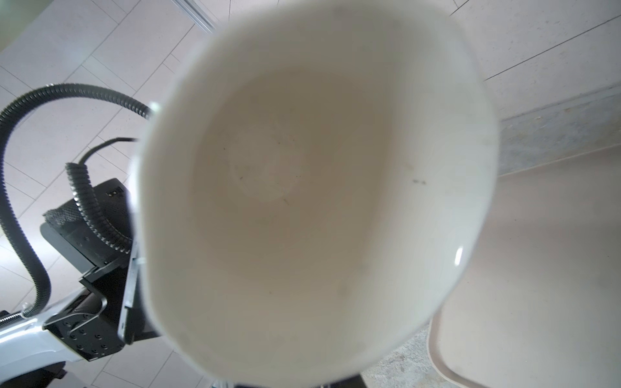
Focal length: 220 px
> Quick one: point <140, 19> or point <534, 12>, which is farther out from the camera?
point <140, 19>
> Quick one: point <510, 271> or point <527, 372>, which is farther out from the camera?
point <510, 271>
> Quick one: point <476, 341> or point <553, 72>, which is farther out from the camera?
point <553, 72>
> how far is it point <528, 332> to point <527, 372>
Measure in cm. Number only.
3.4
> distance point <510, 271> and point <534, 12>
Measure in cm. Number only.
31.5
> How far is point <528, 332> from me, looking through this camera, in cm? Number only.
21.8
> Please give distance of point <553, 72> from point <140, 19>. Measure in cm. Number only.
96.9
